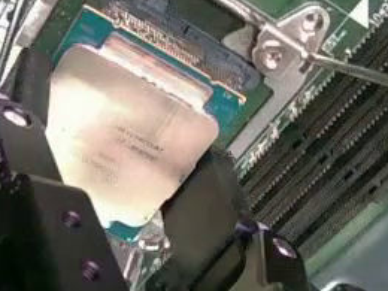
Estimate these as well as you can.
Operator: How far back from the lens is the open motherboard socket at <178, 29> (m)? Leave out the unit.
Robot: 0.161
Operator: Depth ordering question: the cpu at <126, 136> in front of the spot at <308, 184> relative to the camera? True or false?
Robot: True
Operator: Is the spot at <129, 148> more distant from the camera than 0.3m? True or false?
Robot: False
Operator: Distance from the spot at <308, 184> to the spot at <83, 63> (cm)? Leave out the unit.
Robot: 8.9
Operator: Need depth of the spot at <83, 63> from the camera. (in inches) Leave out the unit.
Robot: 5.4
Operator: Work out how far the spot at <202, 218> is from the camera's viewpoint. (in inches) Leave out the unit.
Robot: 5.7
